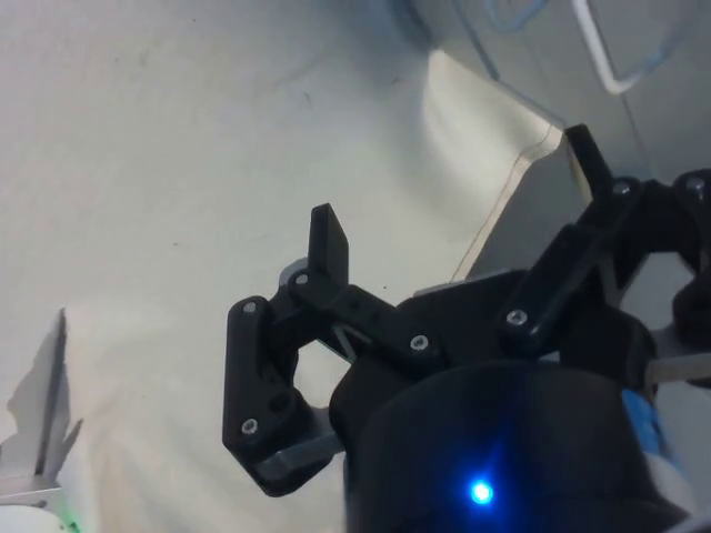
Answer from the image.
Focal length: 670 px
(1) which is nearer, pixel [692, 149] or pixel [84, 466]
Solution: pixel [692, 149]
(2) What distance is pixel [113, 130] from the camera at?
Solution: Approximately 48.9 centimetres.
(3) quick check: pixel [213, 106] or pixel [674, 136] closer to cam?
Solution: It's pixel [674, 136].
(4) Between pixel [538, 132] and pixel [84, 466], how far is it?
Solution: Approximately 55.1 centimetres.
(5) What's the distance from my viewpoint to pixel [538, 132]?
Solution: 66.9 centimetres or so.
(6) depth of pixel [457, 183]
Solution: 67.4 centimetres.
(7) Distance between pixel [674, 136] and pixel [692, 149] please
Solution: I'd say 1.1 centimetres.
